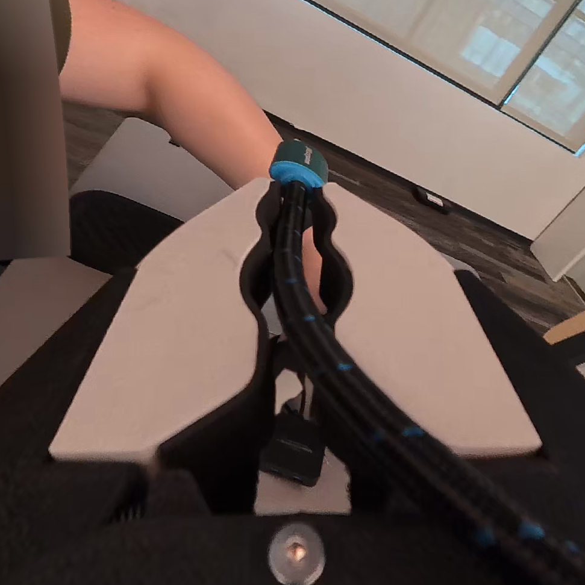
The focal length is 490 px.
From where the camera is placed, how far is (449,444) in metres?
0.068

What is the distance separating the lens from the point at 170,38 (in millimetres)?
480

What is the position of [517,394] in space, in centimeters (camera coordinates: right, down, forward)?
(3.3, 1.4, 7.3)

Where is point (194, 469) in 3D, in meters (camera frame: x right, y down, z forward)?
(-0.014, 0.023, 0.073)

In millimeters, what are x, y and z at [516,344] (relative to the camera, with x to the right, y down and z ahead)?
(37, 8, 81)

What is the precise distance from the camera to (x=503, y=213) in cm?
353.3

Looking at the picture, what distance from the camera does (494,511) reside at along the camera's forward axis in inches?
2.36

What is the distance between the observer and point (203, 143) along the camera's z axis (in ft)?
1.649

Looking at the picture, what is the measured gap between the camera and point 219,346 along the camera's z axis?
8.2 centimetres

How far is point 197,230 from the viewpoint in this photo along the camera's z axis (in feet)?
0.349

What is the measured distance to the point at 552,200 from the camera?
346.3 cm

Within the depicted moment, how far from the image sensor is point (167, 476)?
0.214ft
